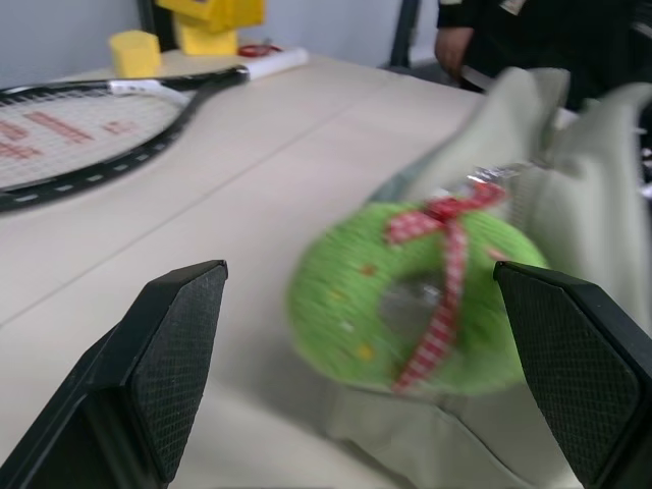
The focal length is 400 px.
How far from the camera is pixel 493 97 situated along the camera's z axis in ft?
0.60

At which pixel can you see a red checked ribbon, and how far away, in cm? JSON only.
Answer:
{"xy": [453, 264], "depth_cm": 10.7}

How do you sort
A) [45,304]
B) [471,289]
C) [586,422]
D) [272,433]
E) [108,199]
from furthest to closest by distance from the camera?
[108,199], [45,304], [272,433], [471,289], [586,422]

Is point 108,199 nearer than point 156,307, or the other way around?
point 156,307

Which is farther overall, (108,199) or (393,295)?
(108,199)

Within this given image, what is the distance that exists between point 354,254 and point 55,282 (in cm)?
25.7

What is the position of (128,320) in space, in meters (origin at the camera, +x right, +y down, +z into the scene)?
(-0.033, 0.012, 0.067)

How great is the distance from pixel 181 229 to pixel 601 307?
0.32 meters

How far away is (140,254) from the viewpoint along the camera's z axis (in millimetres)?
308

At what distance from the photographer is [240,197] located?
382 millimetres

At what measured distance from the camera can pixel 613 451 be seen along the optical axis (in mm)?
62

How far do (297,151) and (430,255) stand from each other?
0.38 m

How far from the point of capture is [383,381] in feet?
0.38

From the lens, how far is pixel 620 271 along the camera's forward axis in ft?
0.38

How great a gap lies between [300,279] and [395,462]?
0.12m

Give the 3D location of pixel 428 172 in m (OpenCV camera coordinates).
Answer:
(0.036, -0.027, 0.142)

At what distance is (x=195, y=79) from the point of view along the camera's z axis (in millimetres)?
580

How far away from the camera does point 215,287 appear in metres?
0.10
